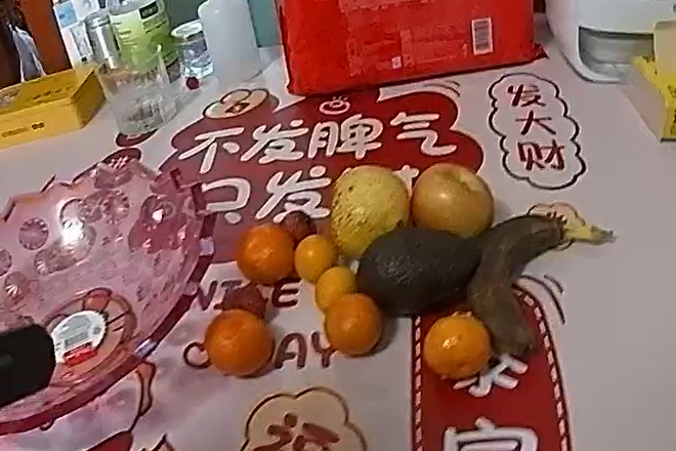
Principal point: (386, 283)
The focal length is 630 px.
Operator: If the camera's axes are x right, y down, z forward, what are the coordinates of the avocado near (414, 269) relative to the camera, in cm?
Robot: [1.5, -2.2, 41.6]
